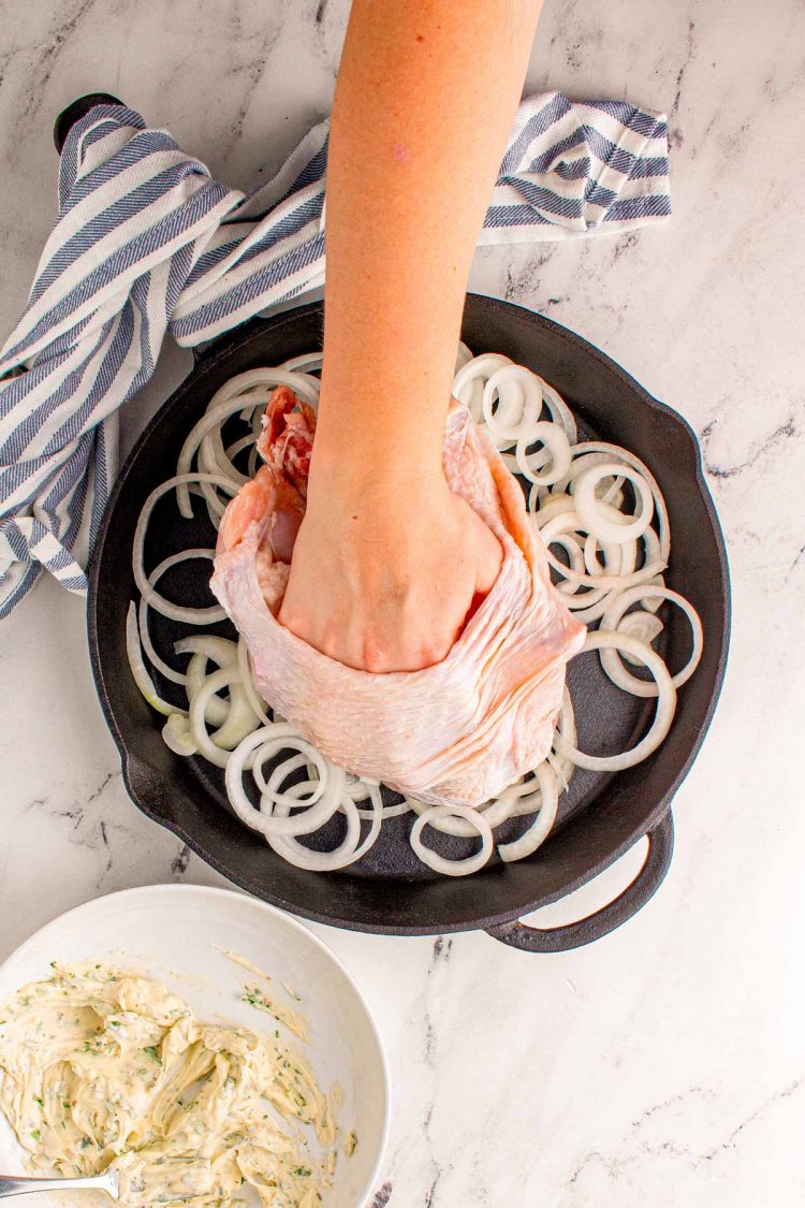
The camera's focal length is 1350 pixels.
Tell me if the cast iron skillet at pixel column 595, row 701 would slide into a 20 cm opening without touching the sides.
No
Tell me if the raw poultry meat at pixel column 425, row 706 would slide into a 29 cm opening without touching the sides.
Yes
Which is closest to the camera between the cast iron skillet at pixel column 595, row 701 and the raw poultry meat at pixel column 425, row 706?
The raw poultry meat
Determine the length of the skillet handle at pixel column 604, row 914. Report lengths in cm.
About 9.0 cm
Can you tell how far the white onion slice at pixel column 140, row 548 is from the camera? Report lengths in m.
About 0.673 m
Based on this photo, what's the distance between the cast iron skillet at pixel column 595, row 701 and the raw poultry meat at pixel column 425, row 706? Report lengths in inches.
About 5.5 in
